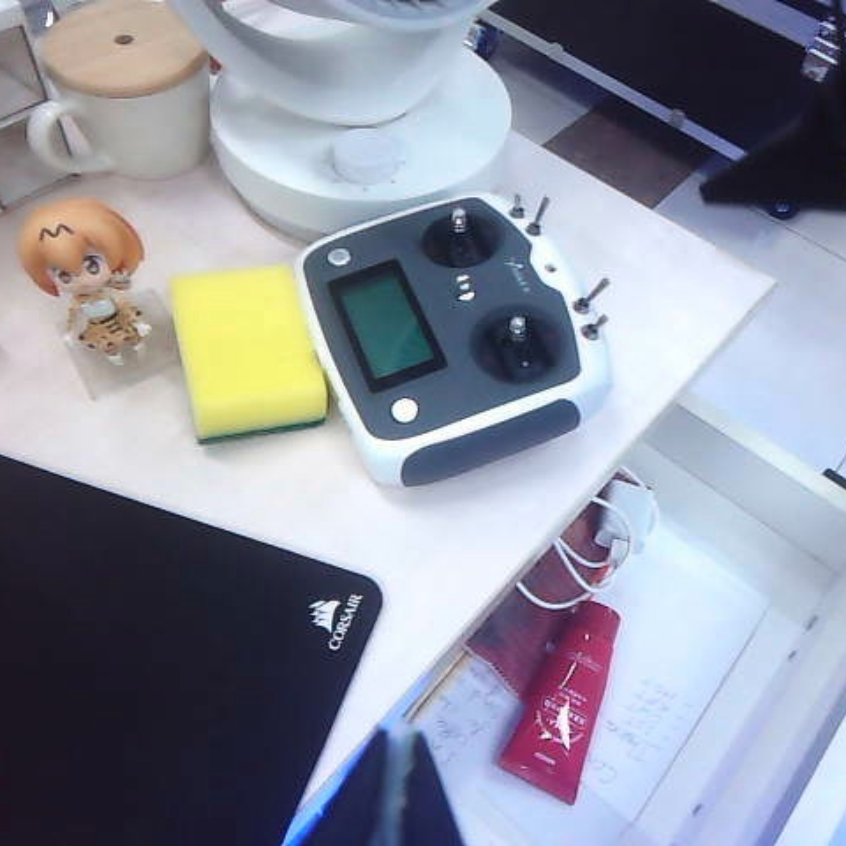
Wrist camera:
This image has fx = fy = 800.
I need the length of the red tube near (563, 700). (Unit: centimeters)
12.3
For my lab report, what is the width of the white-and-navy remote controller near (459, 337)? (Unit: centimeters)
14.7
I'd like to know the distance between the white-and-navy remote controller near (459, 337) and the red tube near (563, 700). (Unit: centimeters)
24.9
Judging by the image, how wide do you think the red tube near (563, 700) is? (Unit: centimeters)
4.5
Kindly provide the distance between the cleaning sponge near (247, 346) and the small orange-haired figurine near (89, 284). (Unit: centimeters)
8.4
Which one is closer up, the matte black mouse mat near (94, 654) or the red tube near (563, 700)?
matte black mouse mat
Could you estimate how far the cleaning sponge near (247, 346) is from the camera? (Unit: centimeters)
44.3
